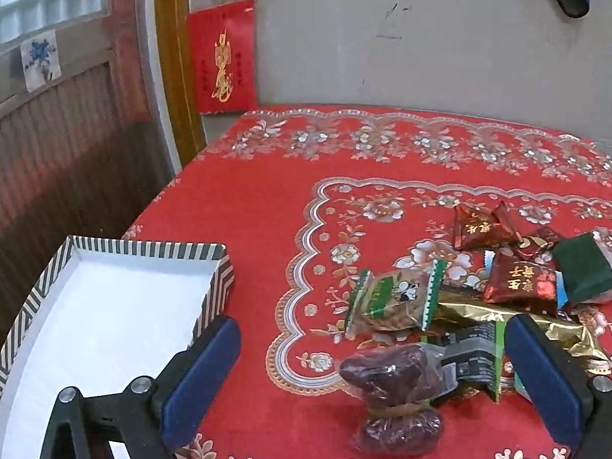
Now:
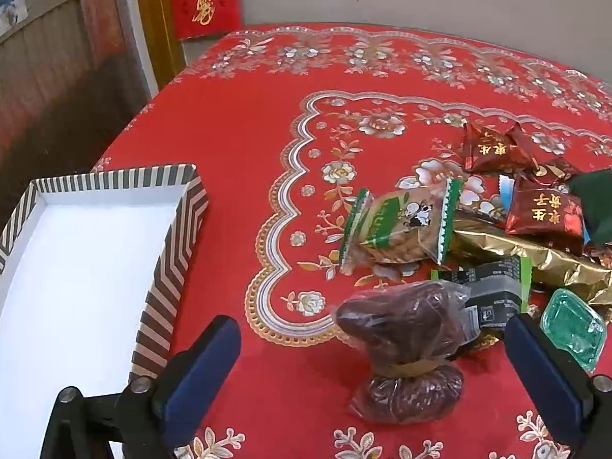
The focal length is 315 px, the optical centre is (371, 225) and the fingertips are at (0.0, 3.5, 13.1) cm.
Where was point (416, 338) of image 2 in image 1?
[402, 386]
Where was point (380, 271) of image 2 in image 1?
[378, 337]
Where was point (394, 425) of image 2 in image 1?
[387, 458]
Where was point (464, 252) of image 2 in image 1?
[448, 320]
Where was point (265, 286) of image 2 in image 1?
[283, 347]
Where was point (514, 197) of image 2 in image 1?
[493, 270]
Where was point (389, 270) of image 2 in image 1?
[386, 336]
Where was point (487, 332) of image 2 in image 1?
[466, 384]
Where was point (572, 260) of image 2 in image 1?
[545, 321]
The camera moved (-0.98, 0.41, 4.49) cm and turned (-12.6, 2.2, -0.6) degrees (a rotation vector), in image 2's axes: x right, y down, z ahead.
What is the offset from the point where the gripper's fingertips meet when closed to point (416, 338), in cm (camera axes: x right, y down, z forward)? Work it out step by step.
Match in image 1: (402, 386)
Lens distortion: too large to triangulate
Estimated depth ≈ 12.5 cm
Right of the camera ≈ 1.9 cm
Down from the camera ≈ 4.7 cm
Offset = (right, down, depth) − fingertips = (1.9, 4.7, 12.5) − (0.0, 3.5, 13.1) = (1.9, 1.2, -0.6) cm
Between the fingers? maybe
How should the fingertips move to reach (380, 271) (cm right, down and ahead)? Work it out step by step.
Match in image 1: (378, 337)
Lens distortion: small
Without the rotation = (378, 337) rotated by (12.6, -2.2, 0.6) degrees = (365, 264)
Shift in x = 365 − 380 = -15 px
Pixels from centre = 365 − 371 = -6 px
Depth = (focal length × move right − pixels from centre × move ahead) / shift = (315 × (-0.98) − (-6) × 4.49) / (-15) = (-308.7 − (-26.94)) / (-15) = -281.76 / (-15) = 18.8 cm
Right of the camera = (x − centre x) × depth / focal length = (380 − 371) × 18.8 / 315 = 0.5 cm
Down from the camera = (y − centre y) × depth / focal length = (271 − 225) × 18.8 / 315 = 2.7 cm
Offset = (right, down, depth) − fingertips = (0.5, 2.7, 18.8) − (0.0, 3.5, 13.1) = (0.5, -0.8, 5.7) cm
Between the fingers? no
